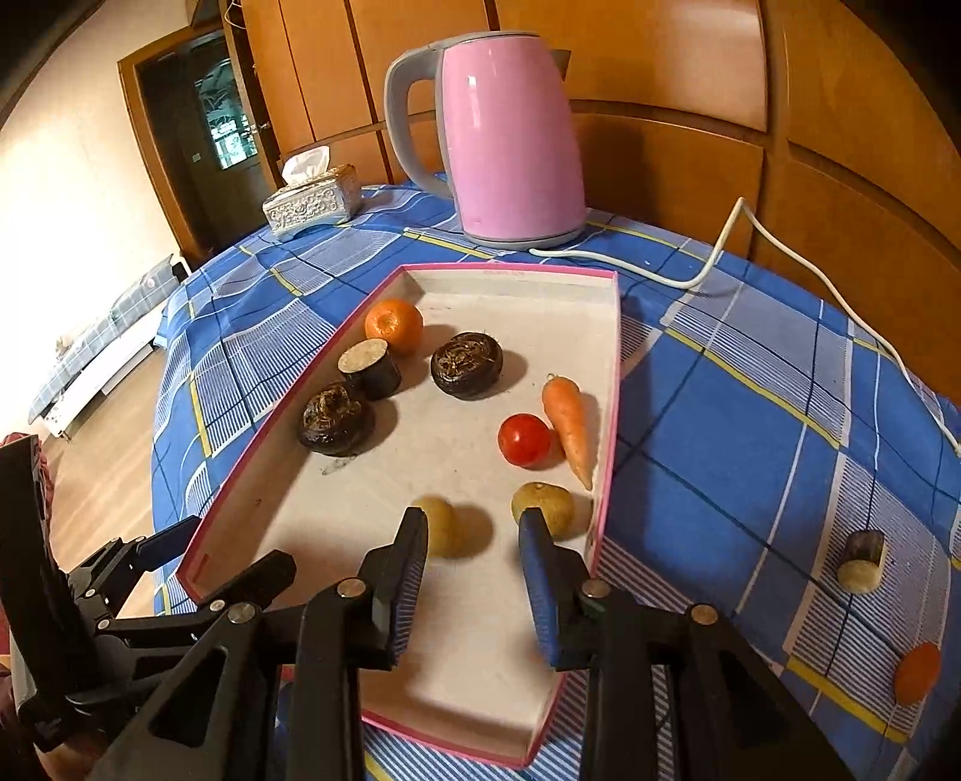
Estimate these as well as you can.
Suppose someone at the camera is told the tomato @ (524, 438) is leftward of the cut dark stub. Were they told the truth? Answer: no
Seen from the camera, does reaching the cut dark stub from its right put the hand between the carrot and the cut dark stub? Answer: yes
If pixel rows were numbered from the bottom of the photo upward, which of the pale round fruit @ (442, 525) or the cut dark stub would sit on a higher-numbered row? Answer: the cut dark stub
